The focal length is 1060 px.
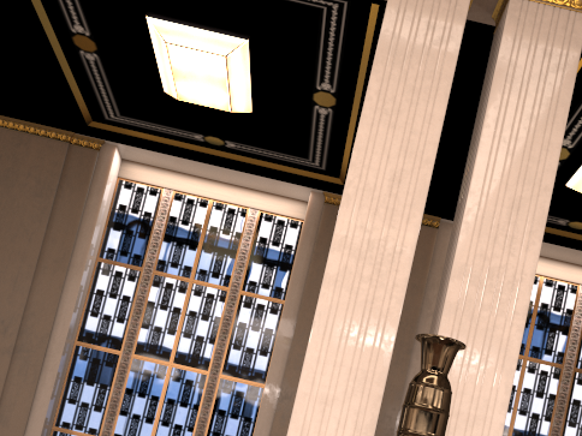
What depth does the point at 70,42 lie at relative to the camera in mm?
13663

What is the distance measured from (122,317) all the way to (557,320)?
671cm

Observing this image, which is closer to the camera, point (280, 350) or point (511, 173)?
point (511, 173)

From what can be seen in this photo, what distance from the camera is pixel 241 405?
624 inches

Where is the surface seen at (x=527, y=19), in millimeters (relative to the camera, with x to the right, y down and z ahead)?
(2053, -1690, 9591)

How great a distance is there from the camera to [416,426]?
713cm

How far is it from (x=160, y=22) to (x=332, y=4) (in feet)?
7.22

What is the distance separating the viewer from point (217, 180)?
16843mm

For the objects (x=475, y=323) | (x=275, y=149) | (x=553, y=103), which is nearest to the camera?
(x=475, y=323)

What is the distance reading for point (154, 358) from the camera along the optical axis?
16.0 meters

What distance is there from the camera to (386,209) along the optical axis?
9066mm

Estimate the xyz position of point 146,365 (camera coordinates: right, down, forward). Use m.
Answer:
(-2.20, 2.23, 16.01)

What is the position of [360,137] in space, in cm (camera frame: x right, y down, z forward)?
(59, -67, 925)

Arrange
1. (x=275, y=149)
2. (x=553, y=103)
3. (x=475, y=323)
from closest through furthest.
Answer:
(x=475, y=323)
(x=553, y=103)
(x=275, y=149)

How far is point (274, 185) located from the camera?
647 inches

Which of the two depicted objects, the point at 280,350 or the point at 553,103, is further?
the point at 280,350

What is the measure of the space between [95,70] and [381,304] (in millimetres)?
6871

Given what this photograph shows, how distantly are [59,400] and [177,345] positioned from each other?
1.95 metres

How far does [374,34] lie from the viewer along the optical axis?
11349mm

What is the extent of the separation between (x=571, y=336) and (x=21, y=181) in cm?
865

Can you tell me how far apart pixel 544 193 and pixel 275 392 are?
7.18 metres

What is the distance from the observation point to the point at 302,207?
16748mm

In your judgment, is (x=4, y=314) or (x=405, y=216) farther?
(x=4, y=314)
